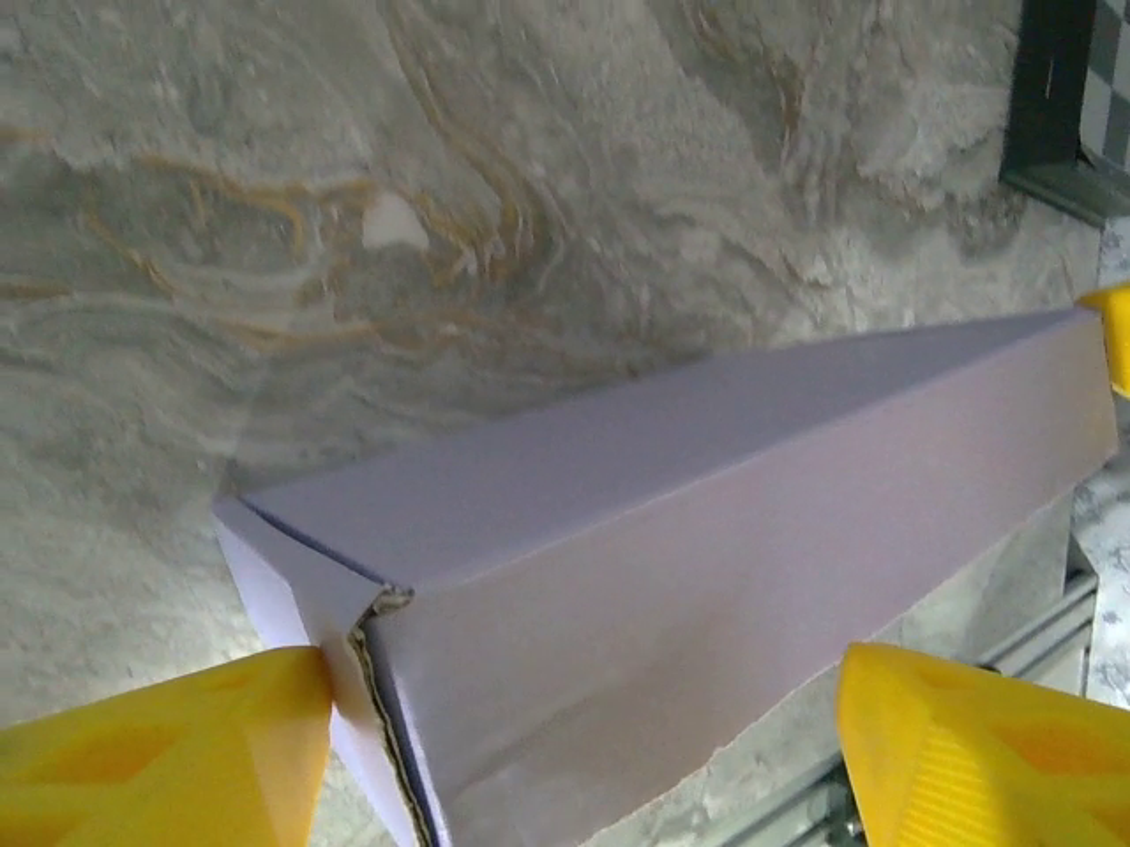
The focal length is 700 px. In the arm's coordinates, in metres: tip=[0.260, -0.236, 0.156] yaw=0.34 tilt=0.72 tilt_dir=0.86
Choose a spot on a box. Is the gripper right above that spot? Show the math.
Box: at (707, 532)
Going straight down, the gripper lands at: (583, 685)
Offset right in the picture ≈ 0.022 m
Offset up in the picture ≈ 0.018 m
Picture right, in the arm's axes = (cos(yaw), sin(yaw)) = (cos(0.34), sin(0.34)) = (0.943, 0.333)
Picture up, in the arm's axes = (-sin(yaw), cos(yaw)) = (-0.333, 0.943)
Move = offset right · picture right + offset up · picture up = 0.022 · (0.943, 0.333) + 0.018 · (-0.333, 0.943) = (0.015, 0.024) m
New position = tip + move = (0.260, -0.236) + (0.015, 0.024) = (0.275, -0.212) m
Length of the move = √(0.015² + 0.024²) = 0.028 m
Lined up (within 0.02 m)? 0.028 ≥ 0.02, so no
